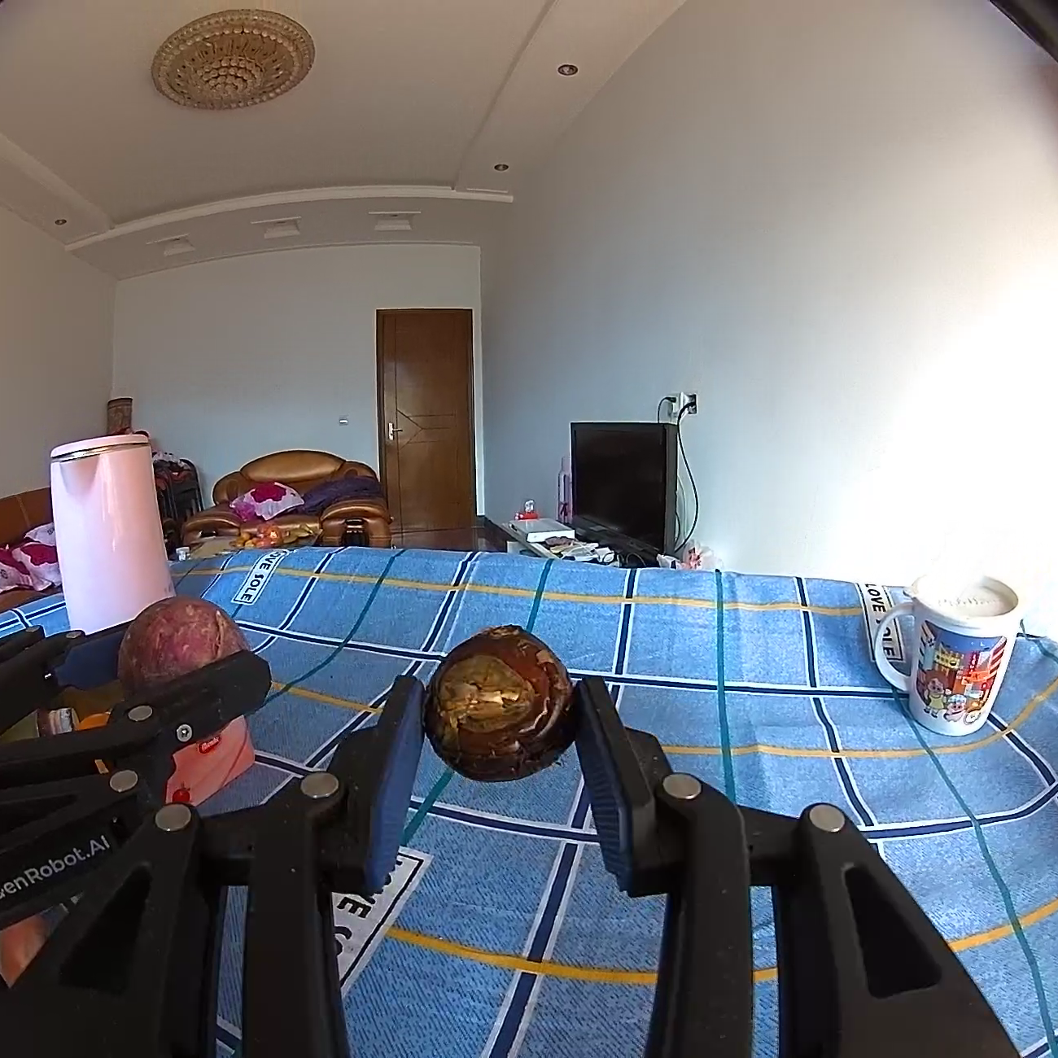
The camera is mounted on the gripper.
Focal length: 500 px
is the smaller dark brown fruit at pixel 500,714 thinner than 1.5 cm across
(yes/no)
=> No.
